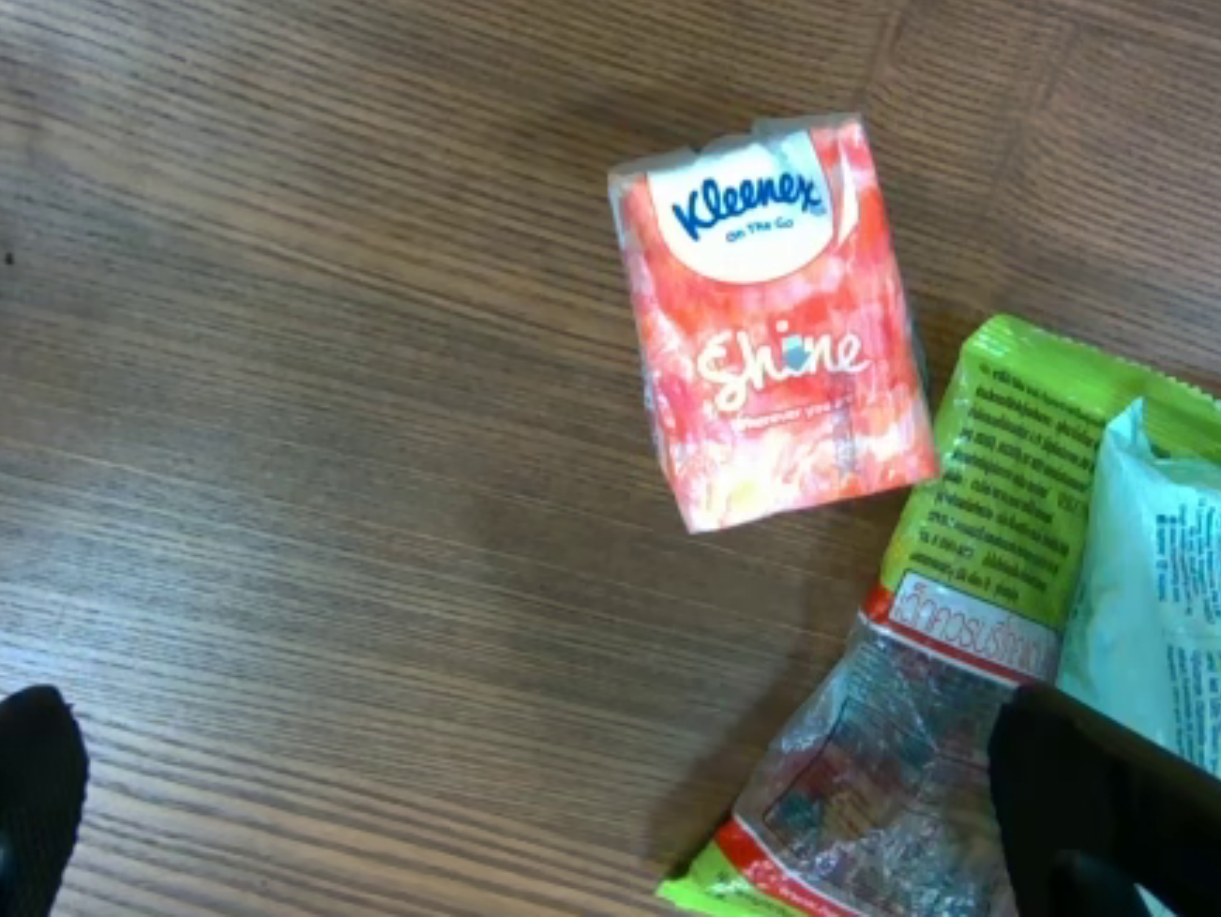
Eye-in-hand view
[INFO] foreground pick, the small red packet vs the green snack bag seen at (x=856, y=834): the small red packet
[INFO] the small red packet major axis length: 7.4 centimeters
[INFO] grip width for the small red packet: 5.0 centimeters
